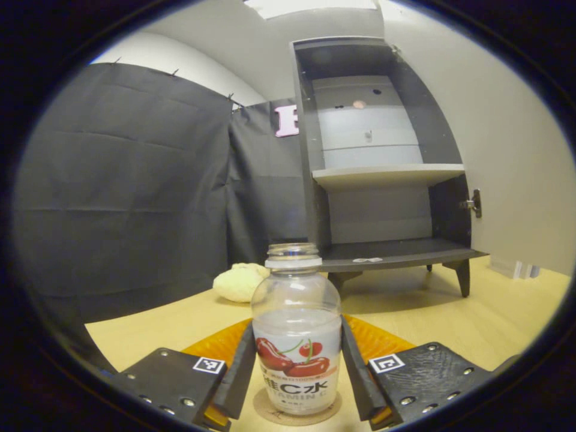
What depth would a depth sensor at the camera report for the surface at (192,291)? 0.708 m
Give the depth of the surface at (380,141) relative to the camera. 0.475 m
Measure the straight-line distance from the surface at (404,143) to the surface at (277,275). 0.560 m
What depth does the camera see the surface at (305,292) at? 0.111 m
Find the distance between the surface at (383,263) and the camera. 0.286 m
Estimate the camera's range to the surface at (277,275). 0.121 m
